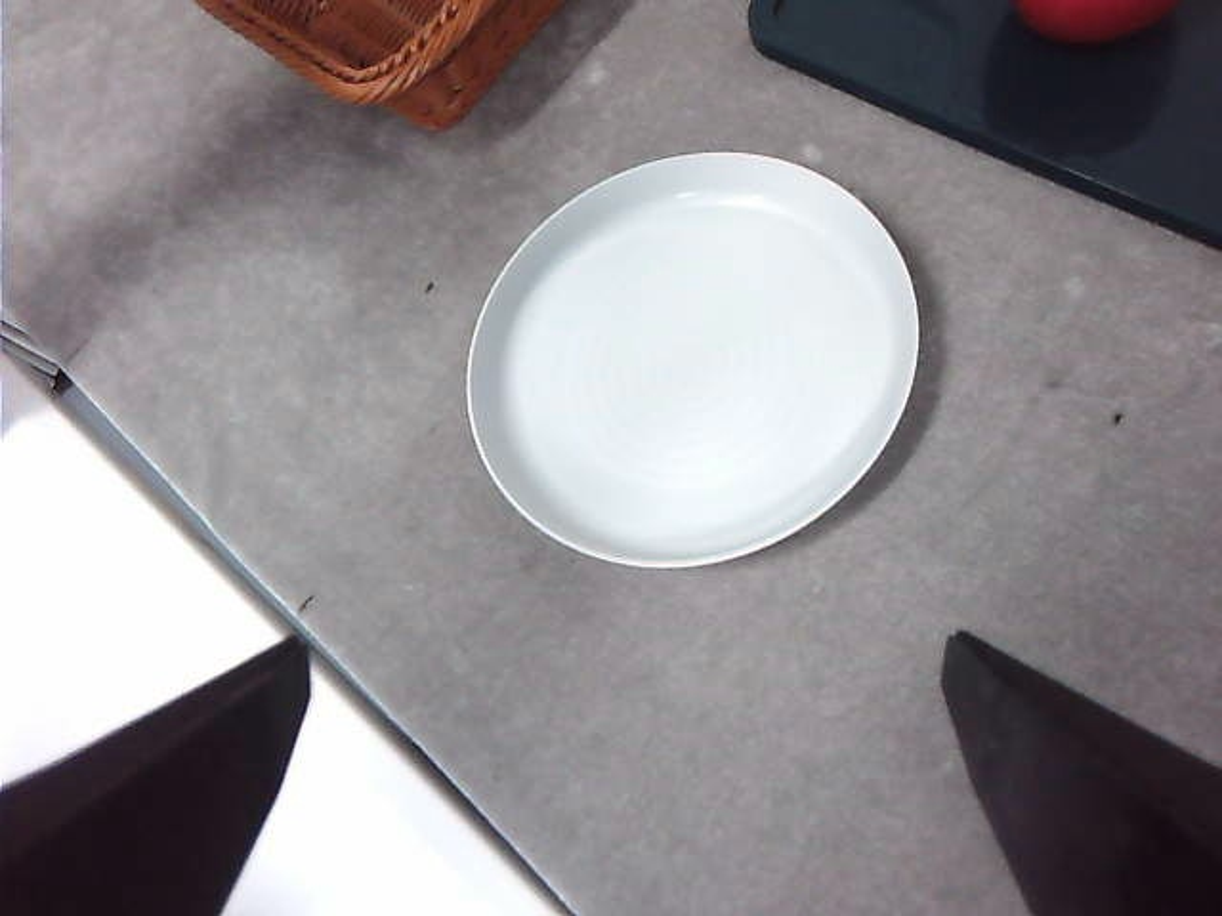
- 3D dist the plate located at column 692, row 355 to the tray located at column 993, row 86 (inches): 7
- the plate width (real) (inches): 7
